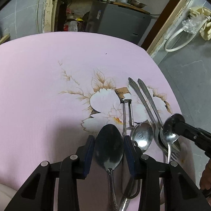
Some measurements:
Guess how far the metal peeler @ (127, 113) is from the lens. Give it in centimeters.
15 centimeters
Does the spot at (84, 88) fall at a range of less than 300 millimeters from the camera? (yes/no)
yes
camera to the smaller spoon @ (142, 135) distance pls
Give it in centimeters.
13 centimeters
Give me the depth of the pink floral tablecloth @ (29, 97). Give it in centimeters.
12 centimeters
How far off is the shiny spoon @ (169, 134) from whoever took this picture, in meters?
0.12 meters
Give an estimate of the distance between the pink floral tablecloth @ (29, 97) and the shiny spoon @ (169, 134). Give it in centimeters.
22 centimeters
